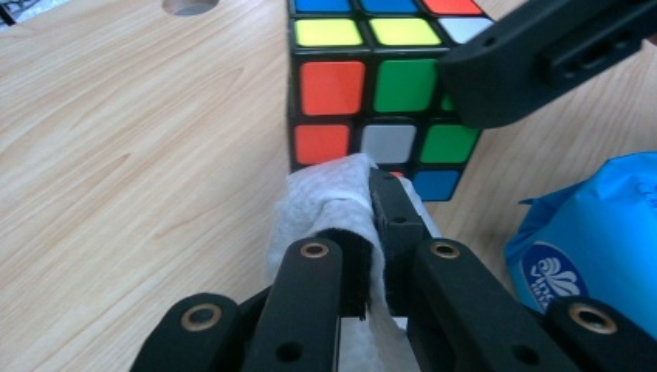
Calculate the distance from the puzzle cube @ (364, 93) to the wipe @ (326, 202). ~1.2 in
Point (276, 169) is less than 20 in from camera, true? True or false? true
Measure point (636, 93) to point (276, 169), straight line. ~9.9 in
